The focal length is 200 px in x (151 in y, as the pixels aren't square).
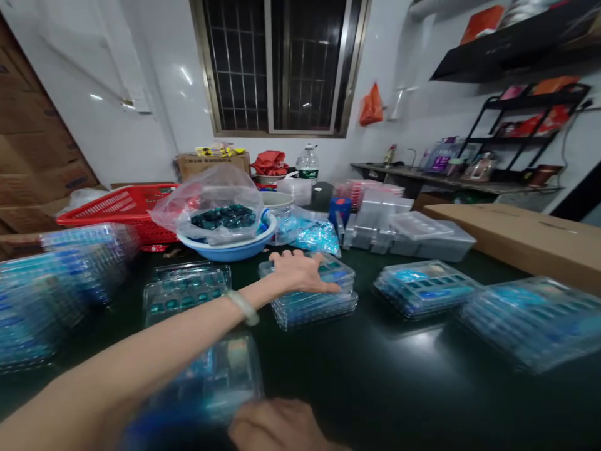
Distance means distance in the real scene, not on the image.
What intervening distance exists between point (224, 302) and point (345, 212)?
59.3 cm

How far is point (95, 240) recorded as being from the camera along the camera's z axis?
1.400 feet

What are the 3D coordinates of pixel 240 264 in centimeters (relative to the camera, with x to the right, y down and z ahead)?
(-19.7, 16.9, 63.4)

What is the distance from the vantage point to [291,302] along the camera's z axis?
32.4cm

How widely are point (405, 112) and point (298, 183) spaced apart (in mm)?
1832

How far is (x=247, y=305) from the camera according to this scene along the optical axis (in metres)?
0.231

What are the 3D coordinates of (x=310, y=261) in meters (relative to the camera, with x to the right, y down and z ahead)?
(0.014, 0.080, 0.338)

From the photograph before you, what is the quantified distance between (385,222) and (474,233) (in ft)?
1.061

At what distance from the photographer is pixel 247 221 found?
534mm

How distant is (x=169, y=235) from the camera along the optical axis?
64.5 centimetres

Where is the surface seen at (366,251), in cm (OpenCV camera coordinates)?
(20.9, 11.0, 66.6)

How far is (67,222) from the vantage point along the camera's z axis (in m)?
0.478

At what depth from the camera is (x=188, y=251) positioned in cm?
59.2

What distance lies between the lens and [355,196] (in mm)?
876

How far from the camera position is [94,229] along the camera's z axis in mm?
434

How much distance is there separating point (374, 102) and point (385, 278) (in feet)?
7.802

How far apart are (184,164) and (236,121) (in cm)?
128.4
